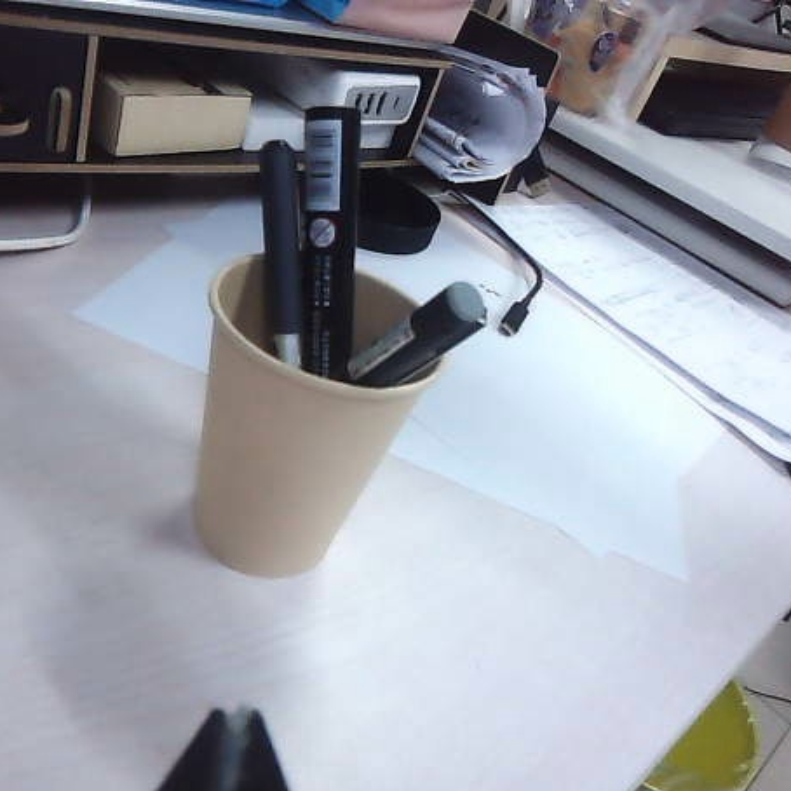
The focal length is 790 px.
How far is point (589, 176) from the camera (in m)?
0.737
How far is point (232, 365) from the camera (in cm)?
21.7
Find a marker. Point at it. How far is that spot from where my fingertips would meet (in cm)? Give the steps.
Where the fingertips would meet: pixel (238, 737), depth ≈ 9.5 cm
Marker: pixel (453, 314), depth ≈ 19.9 cm
Forward = object depth − fingertip depth = 19.9 − 9.5 = 10.4 cm
Right of the fingertips ≈ 4.4 cm
Down from the fingertips ≈ -6.5 cm
Distance = √(forward² + right² + down²) = √(10.4² + 4.4² + (-6.5)²) = 13.0 cm
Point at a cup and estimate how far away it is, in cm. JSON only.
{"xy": [295, 439], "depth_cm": 22.0}
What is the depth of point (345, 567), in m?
0.288
